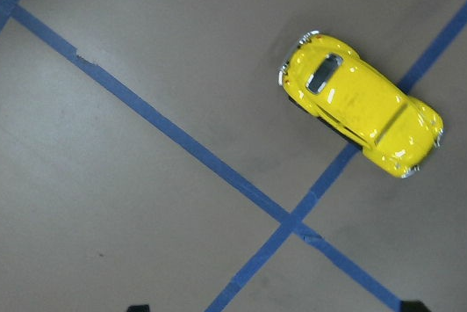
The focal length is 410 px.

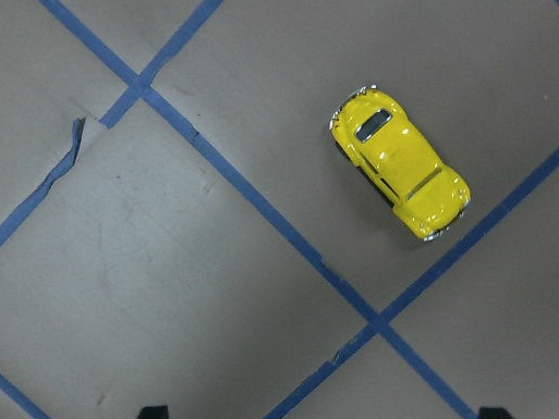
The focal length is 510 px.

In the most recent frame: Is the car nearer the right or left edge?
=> Right
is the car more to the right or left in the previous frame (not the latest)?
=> Right
